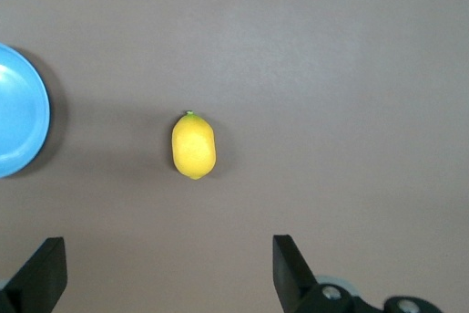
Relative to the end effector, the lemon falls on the right.
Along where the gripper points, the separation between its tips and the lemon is 0.293m.
